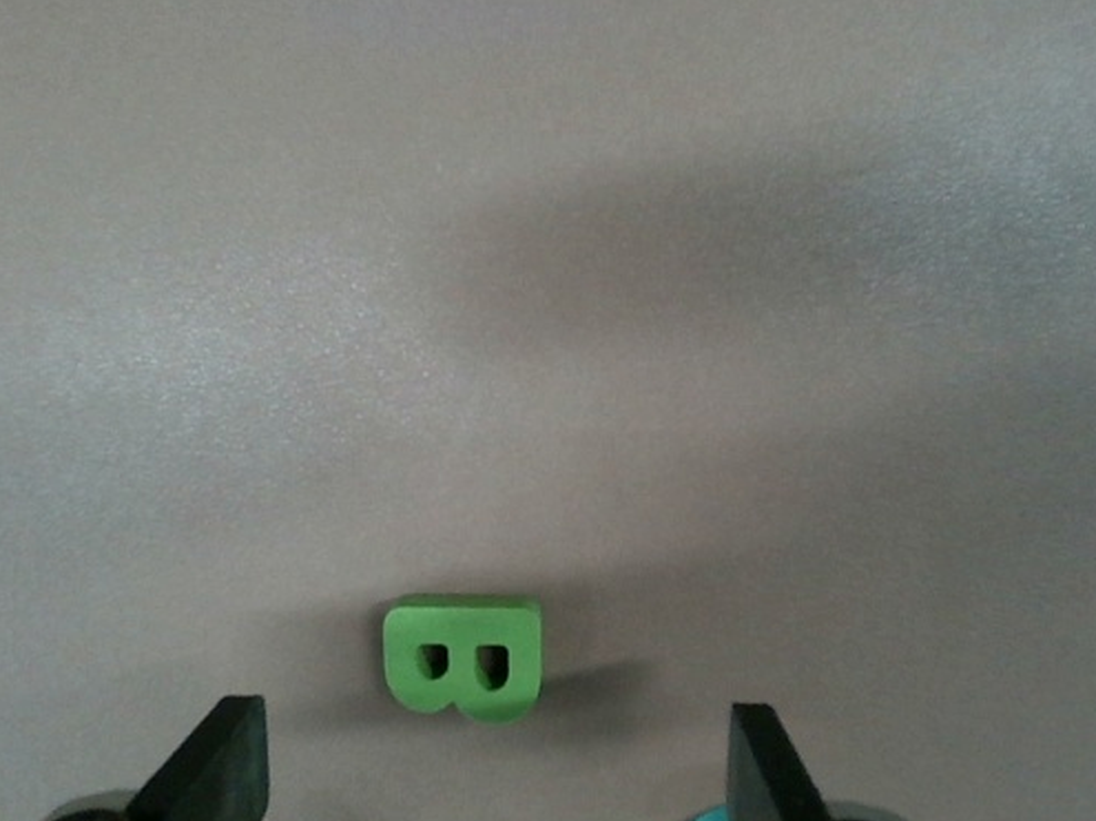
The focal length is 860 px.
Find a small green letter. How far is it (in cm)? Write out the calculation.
Location: (468, 653)
Edge pixels: (384, 659), (541, 659)
Apparent size = 541 - 384 = 157 px
Real size: about 3.1 cm
Distance = focal length * real size / apparent size = 860 * 3.1 / 157 = 17.0 cm
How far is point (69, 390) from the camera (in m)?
0.172
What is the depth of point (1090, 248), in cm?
16.6
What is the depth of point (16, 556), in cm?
17.6
